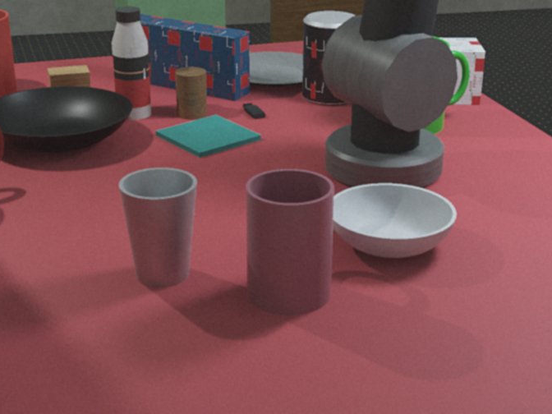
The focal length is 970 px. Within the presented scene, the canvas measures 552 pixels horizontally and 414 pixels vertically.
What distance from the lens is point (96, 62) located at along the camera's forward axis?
4.744 feet

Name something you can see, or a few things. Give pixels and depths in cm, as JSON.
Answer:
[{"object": "bottle", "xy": [131, 62], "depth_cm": 119.6}, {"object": "bowl", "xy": [58, 117], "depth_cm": 121.0}]

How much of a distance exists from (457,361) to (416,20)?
0.389 meters

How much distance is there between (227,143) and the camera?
1.140 meters

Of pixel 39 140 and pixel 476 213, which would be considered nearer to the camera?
pixel 476 213

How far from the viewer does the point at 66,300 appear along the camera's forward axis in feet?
2.720

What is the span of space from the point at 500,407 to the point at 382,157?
0.390 m

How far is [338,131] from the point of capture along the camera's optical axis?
3.596 ft

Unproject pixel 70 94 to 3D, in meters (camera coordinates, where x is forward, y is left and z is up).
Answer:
(1.224, 0.257, 0.140)

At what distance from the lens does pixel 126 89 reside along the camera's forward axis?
1211 millimetres

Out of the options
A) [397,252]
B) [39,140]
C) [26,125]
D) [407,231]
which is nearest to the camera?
[397,252]

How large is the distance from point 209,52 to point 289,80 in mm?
125

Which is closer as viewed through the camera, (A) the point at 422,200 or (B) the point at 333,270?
(B) the point at 333,270

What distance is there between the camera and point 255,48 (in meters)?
1.520

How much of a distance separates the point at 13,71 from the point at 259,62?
35.2cm

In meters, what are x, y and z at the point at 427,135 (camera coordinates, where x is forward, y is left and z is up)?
(1.086, -0.170, 0.080)

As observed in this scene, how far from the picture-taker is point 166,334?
0.781m

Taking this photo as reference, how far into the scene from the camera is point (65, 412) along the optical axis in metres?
0.690
